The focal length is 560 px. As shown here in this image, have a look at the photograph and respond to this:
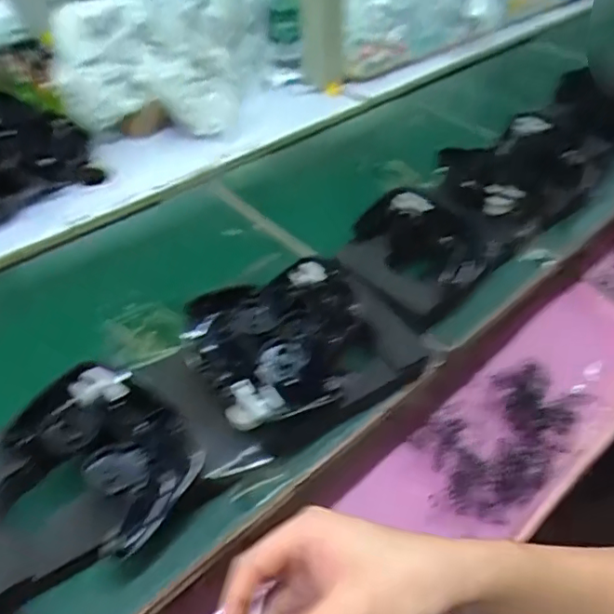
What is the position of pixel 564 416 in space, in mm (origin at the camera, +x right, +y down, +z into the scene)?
(277, 118, 606)

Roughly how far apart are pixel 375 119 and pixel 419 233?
411mm

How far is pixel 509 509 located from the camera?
0.538 meters

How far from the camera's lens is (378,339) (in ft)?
1.739

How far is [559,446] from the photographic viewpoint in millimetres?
579

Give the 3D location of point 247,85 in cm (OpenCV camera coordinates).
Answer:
(-10.7, -40.0, 101.9)

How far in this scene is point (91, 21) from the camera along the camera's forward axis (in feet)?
2.442

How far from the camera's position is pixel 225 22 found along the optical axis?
3.596ft

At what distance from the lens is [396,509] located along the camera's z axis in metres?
0.531

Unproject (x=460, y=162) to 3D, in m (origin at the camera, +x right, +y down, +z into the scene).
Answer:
(0.195, -0.183, 0.714)

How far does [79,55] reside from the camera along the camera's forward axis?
78.7 centimetres

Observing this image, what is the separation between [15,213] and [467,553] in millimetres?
621

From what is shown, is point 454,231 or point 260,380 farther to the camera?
point 454,231

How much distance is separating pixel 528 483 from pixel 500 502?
3.7 centimetres

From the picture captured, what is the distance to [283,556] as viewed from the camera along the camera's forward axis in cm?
33.8

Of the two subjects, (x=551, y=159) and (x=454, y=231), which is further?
(x=551, y=159)

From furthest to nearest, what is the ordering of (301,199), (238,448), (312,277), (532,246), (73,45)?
(301,199), (73,45), (532,246), (312,277), (238,448)

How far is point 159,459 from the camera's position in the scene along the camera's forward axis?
42.0 centimetres

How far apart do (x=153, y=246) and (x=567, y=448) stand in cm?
50.1

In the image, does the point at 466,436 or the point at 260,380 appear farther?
the point at 466,436

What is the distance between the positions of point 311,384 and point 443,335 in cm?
16.9

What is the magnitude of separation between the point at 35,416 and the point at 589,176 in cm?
66.9

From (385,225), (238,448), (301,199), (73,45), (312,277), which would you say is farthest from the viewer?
(301,199)
